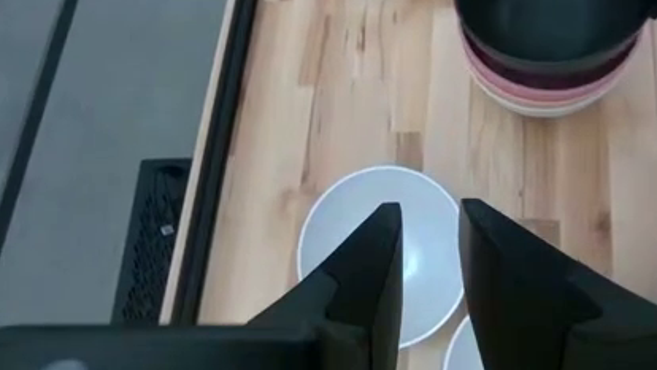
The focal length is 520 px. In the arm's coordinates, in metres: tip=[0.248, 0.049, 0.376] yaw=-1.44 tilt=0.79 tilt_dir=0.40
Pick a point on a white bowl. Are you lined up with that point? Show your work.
White bowl: at (380, 185)
Spot straight below the gripper: (506, 323)
Offset right in the image ~ -0.098 m
Offset up in the image ~ 0.117 m
Image right, in the arm's axes = (cos(yaw), sin(yaw)) = (cos(-1.44), sin(-1.44)) = (0.130, -0.991)
Image up, in the arm's axes = (-sin(yaw), cos(yaw)) = (0.991, 0.130)
Move = offset right * image right + offset up * image up = -0.098 * (0.130, -0.991) + 0.117 * (0.991, 0.130) = (0.103, 0.112) m
New position = tip + move = (0.248, 0.049) + (0.103, 0.112) = (0.351, 0.161) m
Distance to move = sqrt(0.103**2 + 0.112**2) = 0.152 m
Lined up (within 0.02 m)? 0.152 >= 0.02, so no
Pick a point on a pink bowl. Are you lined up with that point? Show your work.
Pink bowl: at (524, 94)
Spot straight below the gripper: (506, 323)
Offset right in the image ~ 0.036 m
Offset up in the image ~ 0.171 m
Image right, in the arm's axes = (cos(yaw), sin(yaw)) = (cos(-1.44), sin(-1.44)) = (0.130, -0.991)
Image up, in the arm's axes = (-sin(yaw), cos(yaw)) = (0.991, 0.130)
Move = offset right * image right + offset up * image up = 0.036 * (0.130, -0.991) + 0.171 * (0.991, 0.130) = (0.174, -0.013) m
New position = tip + move = (0.248, 0.049) + (0.174, -0.013) = (0.422, 0.036) m
Distance to move = sqrt(0.174**2 + (-0.013)**2) = 0.174 m
Lined up (within 0.02 m)? 0.174 >= 0.02, so no
